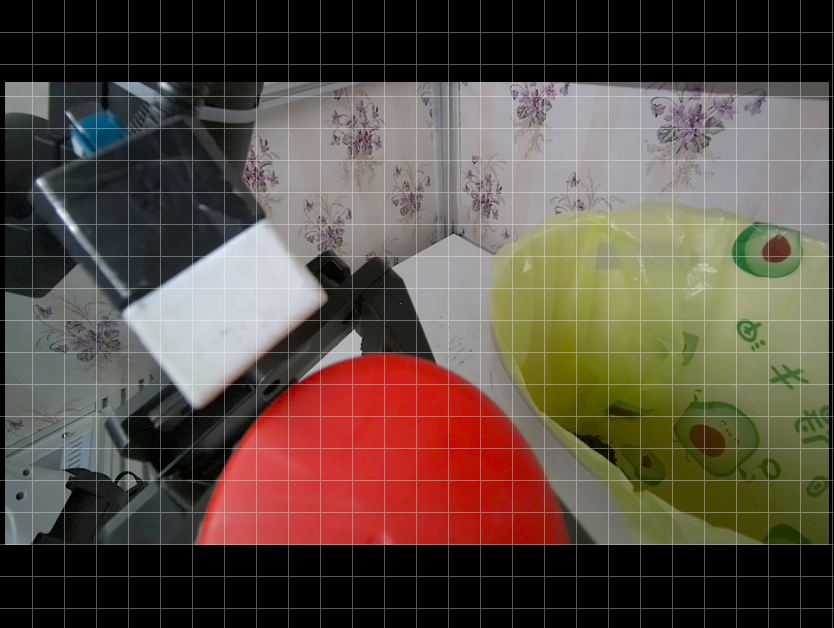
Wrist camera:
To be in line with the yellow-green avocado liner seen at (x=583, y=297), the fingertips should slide 18.9cm right.
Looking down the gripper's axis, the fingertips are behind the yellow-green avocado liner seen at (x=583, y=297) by 22.8cm.
